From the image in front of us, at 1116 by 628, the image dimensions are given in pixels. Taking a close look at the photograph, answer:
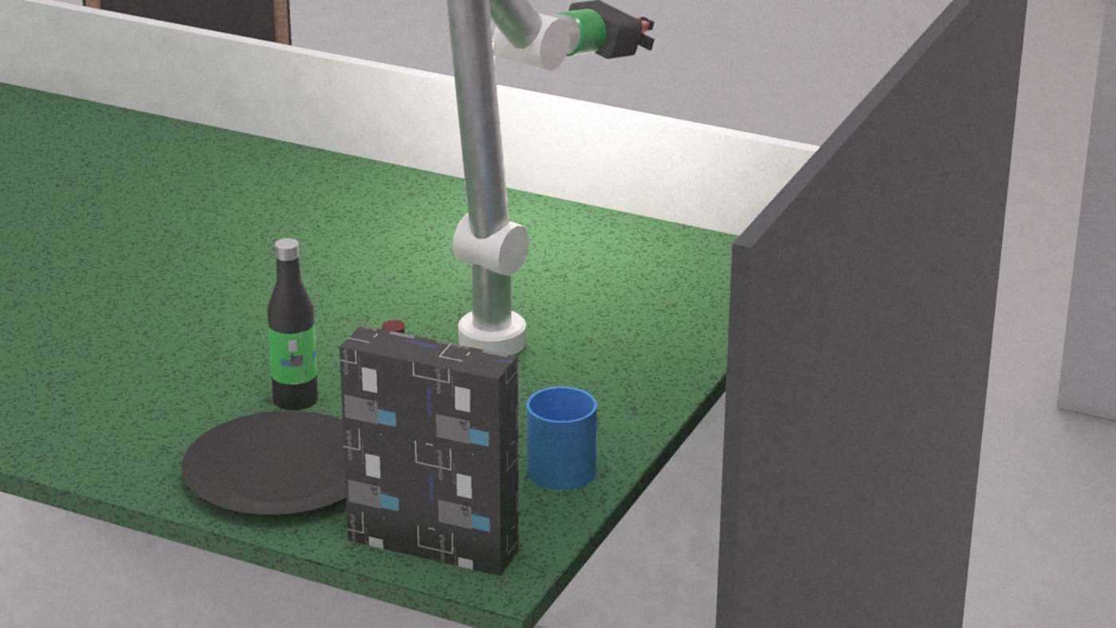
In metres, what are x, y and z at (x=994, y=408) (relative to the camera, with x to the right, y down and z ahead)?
(0.873, 0.189, 4.751)

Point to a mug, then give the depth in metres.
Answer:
(561, 438), 2.922 metres

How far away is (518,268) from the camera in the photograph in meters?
3.21

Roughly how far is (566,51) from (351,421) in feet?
2.27

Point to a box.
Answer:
(430, 448)

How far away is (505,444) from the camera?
2.73 m

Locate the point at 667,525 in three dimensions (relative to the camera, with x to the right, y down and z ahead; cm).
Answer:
(17.9, 34.6, 388.4)

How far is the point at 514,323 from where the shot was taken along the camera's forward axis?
10.713 ft

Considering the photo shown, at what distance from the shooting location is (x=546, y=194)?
145.74 inches

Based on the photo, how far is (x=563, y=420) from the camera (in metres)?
3.01

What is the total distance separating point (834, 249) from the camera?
262.7 centimetres

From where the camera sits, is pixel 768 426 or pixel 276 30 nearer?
pixel 768 426

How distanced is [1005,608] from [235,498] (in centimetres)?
172.6

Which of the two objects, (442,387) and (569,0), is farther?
(569,0)

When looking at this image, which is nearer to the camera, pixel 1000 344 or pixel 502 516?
pixel 502 516

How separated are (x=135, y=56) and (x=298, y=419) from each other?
1.09m

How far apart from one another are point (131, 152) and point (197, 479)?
1034mm

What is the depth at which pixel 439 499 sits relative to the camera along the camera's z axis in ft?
9.11

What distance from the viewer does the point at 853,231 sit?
2.68 meters
